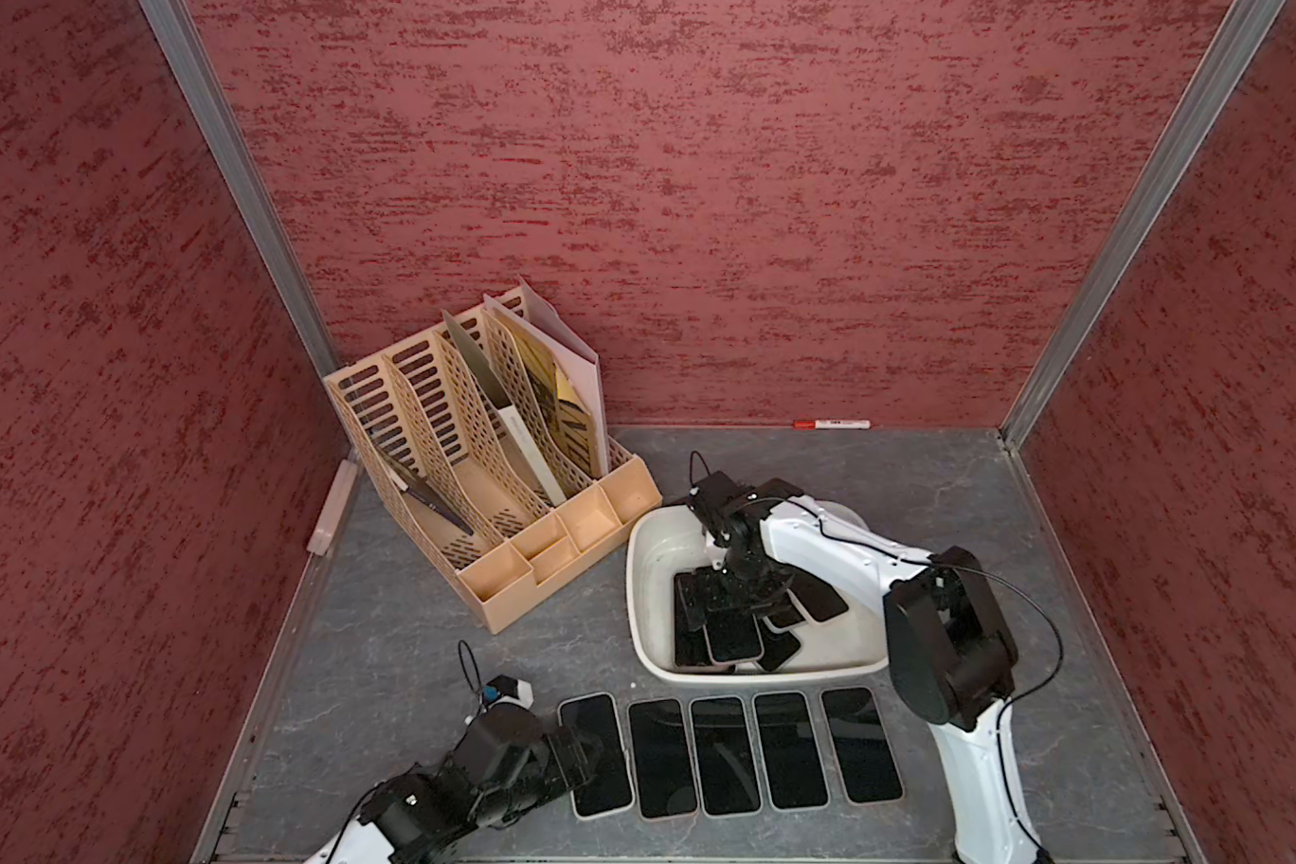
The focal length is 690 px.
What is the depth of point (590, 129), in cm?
86.5
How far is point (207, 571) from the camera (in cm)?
85.6
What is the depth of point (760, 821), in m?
0.82
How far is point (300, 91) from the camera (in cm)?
83.8
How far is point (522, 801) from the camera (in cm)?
71.1
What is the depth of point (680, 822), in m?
0.82
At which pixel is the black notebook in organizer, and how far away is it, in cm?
(419, 486), 112.5 cm
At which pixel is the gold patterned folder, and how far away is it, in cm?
(571, 396), 92.4 cm
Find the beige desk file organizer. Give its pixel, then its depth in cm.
(470, 421), 107.4 cm
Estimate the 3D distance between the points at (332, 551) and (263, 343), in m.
0.33
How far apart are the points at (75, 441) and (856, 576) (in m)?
0.75
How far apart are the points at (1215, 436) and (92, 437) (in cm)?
124.6
